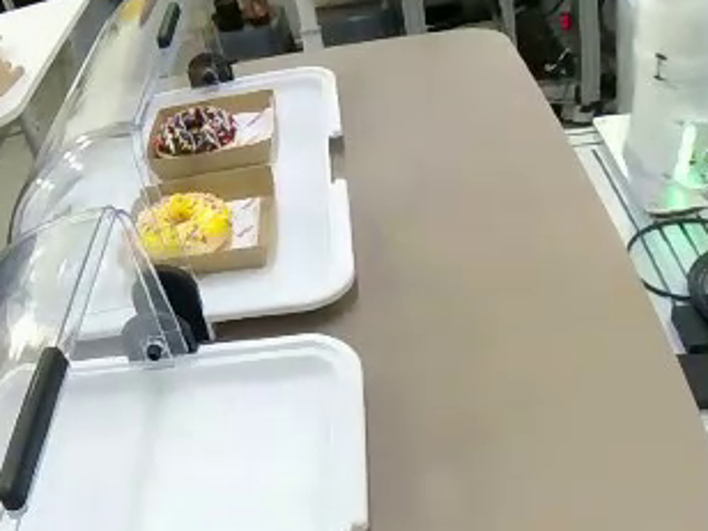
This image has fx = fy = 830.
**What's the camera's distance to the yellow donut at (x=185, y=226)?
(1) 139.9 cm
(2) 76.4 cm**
2

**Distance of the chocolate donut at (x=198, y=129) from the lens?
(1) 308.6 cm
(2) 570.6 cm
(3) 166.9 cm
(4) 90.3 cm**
4

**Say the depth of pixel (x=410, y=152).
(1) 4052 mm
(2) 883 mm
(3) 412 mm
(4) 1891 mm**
2

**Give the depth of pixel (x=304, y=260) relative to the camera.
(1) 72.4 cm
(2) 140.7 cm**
1

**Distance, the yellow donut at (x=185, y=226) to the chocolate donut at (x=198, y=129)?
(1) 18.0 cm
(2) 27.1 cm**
1

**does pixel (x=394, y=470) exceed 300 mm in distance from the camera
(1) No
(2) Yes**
2

